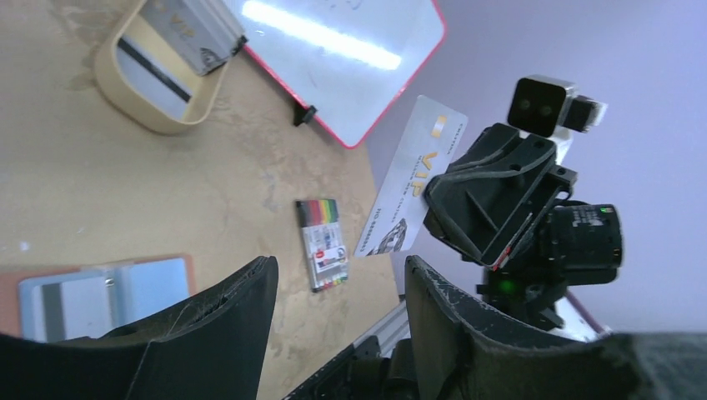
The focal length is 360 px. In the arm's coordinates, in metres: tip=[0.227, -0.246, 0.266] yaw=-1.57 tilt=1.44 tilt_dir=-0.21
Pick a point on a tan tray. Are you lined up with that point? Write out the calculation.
Tan tray: at (117, 79)
Going straight down, the gripper lands at: (67, 317)
Offset right in the image: about -0.037 m, ignoring height (the point only appears right of the landing spot because of the viewpoint)
Offset up in the image: about 0.194 m
Image right, in the arm's axes = (cos(yaw), sin(yaw)) = (cos(-1.57), sin(-1.57)) = (0.001, -1.000)
Image up, in the arm's axes = (-sin(yaw), cos(yaw)) = (1.000, 0.001)
Move = offset right * image right + offset up * image up = -0.037 * (0.001, -1.000) + 0.194 * (1.000, 0.001) = (0.194, 0.037) m
Goal = tip + move = (0.227, -0.246) + (0.194, 0.037) = (0.421, -0.209) m
Distance to move = sqrt(0.194^2 + 0.037^2) = 0.197 m
Lined up (within 0.02 m)? 0.197 >= 0.02, so no
